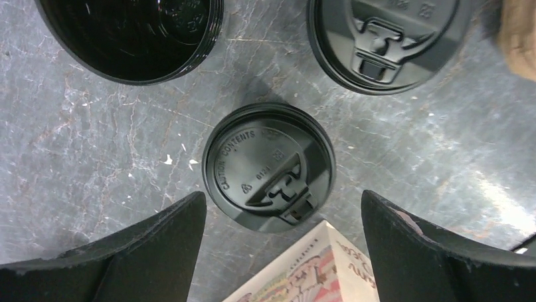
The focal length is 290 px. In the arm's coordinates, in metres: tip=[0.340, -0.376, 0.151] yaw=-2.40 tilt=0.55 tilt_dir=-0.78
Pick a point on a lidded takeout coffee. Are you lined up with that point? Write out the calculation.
Lidded takeout coffee: at (268, 174)
Spot straight below the gripper: (284, 171)
Gap right in the image ≈ -0.011 m
Gap up in the image ≈ -0.003 m
Image right, in the arm's axes = (cos(yaw), sin(yaw)) = (cos(-2.40), sin(-2.40)) = (-0.737, -0.675)
Image up, in the arm's axes = (-sin(yaw), cos(yaw)) = (0.675, -0.737)
Move = gap right × image right + gap up × image up = -0.011 × (-0.737, -0.675) + (-0.003) × (0.675, -0.737) = (0.006, 0.010) m
Target = tip + move = (0.340, -0.376) + (0.006, 0.010) = (0.346, -0.366) m
Distance to move = √(0.006² + 0.010²) = 0.012 m
Lined up (within 0.02 m)? 0.012 < 0.02, so yes
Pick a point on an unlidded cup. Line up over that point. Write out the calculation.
Unlidded cup: at (129, 34)
Spot straight below the gripper: (284, 171)
Gap right in the image ≈ -0.101 m
Gap up in the image ≈ 0.083 m
Image right, in the arm's axes = (cos(yaw), sin(yaw)) = (cos(-2.40), sin(-2.40)) = (-0.737, -0.675)
Image up, in the arm's axes = (-sin(yaw), cos(yaw)) = (0.675, -0.737)
Move = gap right × image right + gap up × image up = -0.101 × (-0.737, -0.675) + 0.083 × (0.675, -0.737) = (0.130, 0.007) m
Target = tip + move = (0.340, -0.376) + (0.130, 0.007) = (0.470, -0.369) m
Distance to move = √(0.130² + 0.007²) = 0.130 m
Lined up before the move (within 0.02 m)? 0.130 ≥ 0.02, so no
